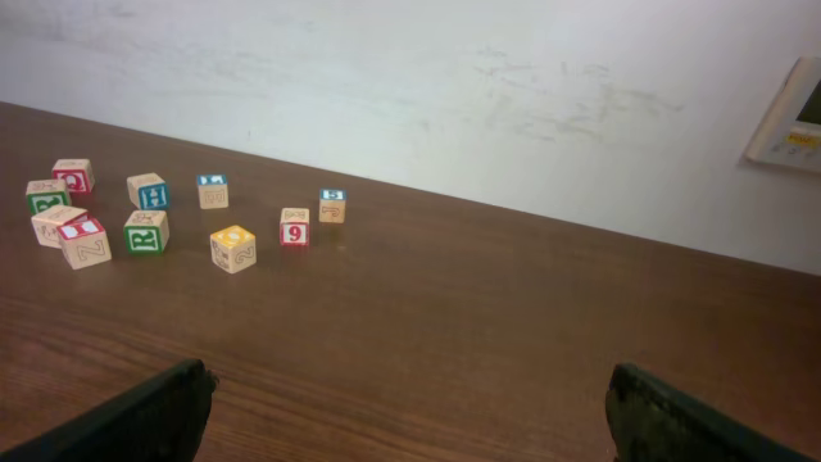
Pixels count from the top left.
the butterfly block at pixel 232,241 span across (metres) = 0.04
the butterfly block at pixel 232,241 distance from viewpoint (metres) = 0.38
